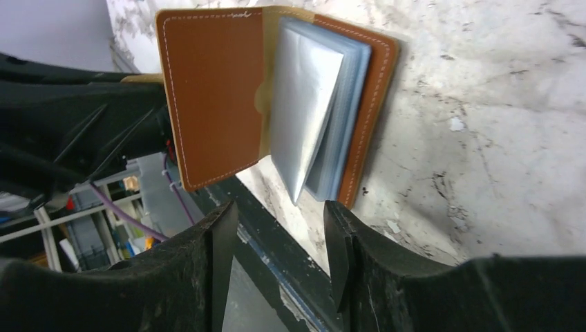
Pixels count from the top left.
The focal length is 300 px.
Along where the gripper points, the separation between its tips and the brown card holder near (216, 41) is 67 mm.
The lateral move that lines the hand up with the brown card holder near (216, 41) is 33 mm left.
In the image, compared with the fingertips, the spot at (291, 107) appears higher.
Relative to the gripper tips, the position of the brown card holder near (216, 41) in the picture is higher.
